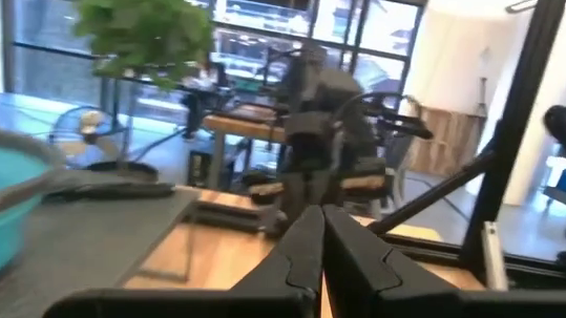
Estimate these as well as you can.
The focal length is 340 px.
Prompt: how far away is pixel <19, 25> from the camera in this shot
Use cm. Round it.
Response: 440

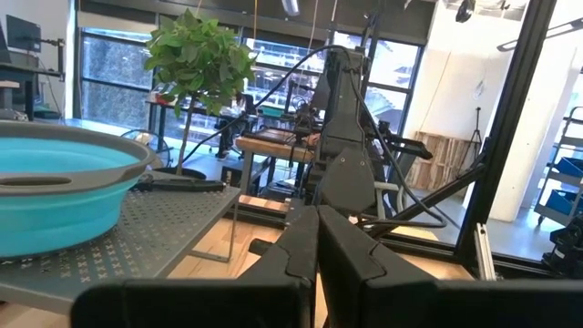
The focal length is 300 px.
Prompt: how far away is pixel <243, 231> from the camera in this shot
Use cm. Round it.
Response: 65

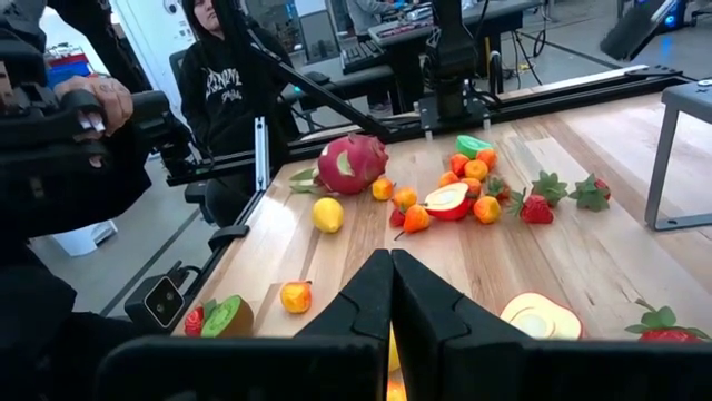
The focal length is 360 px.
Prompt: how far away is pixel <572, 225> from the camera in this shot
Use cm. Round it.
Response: 38

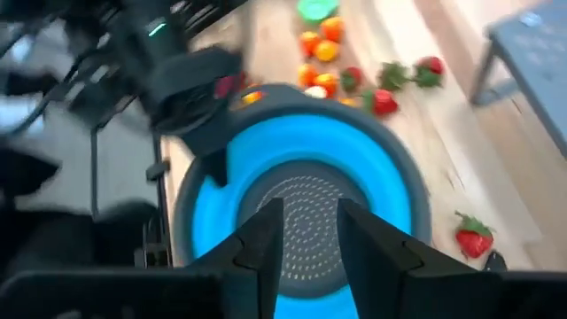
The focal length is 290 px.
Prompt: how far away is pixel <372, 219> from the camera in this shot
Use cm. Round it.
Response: 8

